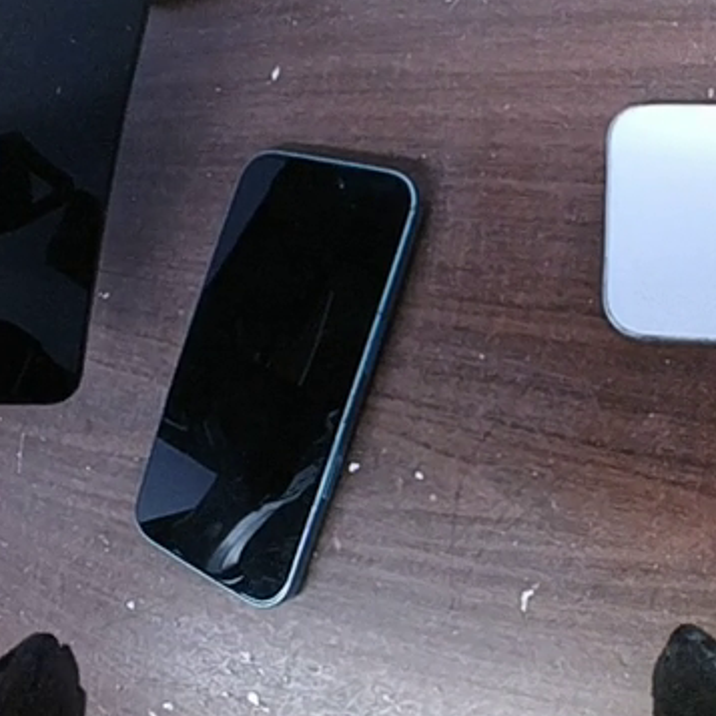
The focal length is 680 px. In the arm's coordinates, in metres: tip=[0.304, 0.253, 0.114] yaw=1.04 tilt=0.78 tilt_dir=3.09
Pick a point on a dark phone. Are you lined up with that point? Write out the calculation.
Dark phone: at (29, 41)
Spot straight below the gripper: (513, 585)
Gap right in the picture ≈ -0.107 m
Gap up in the picture ≈ 0.156 m
Picture right, in the arm's axes = (cos(yaw), sin(yaw)) = (cos(1.04), sin(1.04)) = (0.506, 0.862)
Picture up, in the arm's axes = (-sin(yaw), cos(yaw)) = (-0.862, 0.506)
Move = gap right × picture right + gap up × picture up = -0.107 × (0.506, 0.862) + 0.156 × (-0.862, 0.506) = (-0.189, -0.013) m
Goal = tip + move = (0.304, 0.253) + (-0.189, -0.013) = (0.115, 0.240) m
Length of the move = √((-0.189)² + (-0.013)²) = 0.189 m
Lined up (within 0.02 m)? 0.189 ≥ 0.02, so no
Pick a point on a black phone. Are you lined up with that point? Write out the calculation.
Black phone: at (309, 261)
Spot straight below the gripper: (513, 585)
Gap right in the picture ≈ -0.058 m
Gap up in the picture ≈ 0.103 m
Picture right, in the arm's axes = (cos(yaw), sin(yaw)) = (cos(1.04), sin(1.04)) = (0.506, 0.862)
Picture up, in the arm's axes = (-sin(yaw), cos(yaw)) = (-0.862, 0.506)
Move = gap right × picture right + gap up × picture up = -0.058 × (0.506, 0.862) + 0.103 × (-0.862, 0.506) = (-0.118, 0.002) m
Goal = tip + move = (0.304, 0.253) + (-0.118, 0.002) = (0.186, 0.255) m
Length of the move = √((-0.118)² + 0.002²) = 0.118 m
Lined up (within 0.02 m)? 0.118 ≥ 0.02, so no
